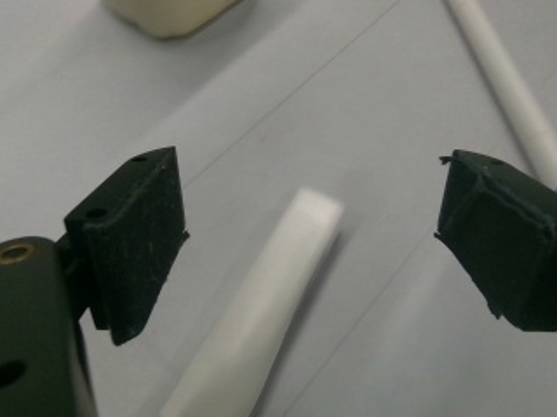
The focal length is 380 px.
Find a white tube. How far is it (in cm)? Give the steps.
Position in the image: (540, 141)
Opposite edges: (502, 105), (528, 90)
Span in pixels = √((528 - 502)² + (105 - 90)²) = 30 px
Actual span ≈ 1.4 cm
Depth = focal length · actual span / span in pixels = 380 · 1.4 / 30 = 17.7 cm
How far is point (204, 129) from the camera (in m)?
0.18
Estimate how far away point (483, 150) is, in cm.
17.0
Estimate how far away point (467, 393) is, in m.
0.13
